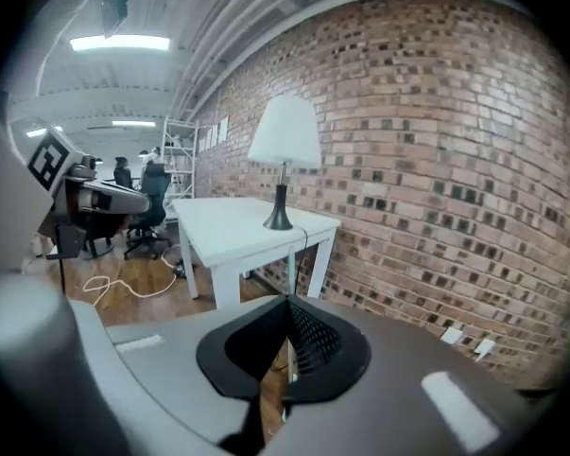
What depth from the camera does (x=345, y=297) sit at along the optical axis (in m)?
0.723

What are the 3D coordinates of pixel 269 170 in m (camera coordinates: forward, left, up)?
(0.983, 0.110, 0.414)

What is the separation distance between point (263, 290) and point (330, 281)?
2.158 feet

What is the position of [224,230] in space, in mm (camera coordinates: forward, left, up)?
(391, 174, -7)

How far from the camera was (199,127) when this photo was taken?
2057mm

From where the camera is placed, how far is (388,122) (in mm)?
448

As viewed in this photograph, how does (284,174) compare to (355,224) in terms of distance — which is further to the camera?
(355,224)

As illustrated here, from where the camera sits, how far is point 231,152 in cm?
133.1

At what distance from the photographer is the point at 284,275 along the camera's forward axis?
103.8 cm

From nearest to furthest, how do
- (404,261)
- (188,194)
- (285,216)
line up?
(285,216) < (404,261) < (188,194)

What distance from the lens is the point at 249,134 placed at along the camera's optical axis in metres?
1.098

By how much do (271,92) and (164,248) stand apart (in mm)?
2138

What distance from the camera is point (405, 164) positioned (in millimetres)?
446

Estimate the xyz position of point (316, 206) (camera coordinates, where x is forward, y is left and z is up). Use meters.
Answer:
(0.778, -0.174, 0.119)

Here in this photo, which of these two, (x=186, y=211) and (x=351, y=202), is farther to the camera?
(x=351, y=202)

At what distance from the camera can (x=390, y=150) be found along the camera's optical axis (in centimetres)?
47.5

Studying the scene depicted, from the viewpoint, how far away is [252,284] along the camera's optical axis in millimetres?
1256

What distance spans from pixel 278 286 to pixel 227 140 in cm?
157.4

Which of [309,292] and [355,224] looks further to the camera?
[309,292]

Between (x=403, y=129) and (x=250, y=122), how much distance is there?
1159 mm

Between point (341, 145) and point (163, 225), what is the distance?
2.991 metres

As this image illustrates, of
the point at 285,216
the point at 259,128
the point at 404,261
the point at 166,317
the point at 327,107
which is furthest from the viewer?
the point at 166,317

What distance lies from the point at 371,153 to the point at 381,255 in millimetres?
468
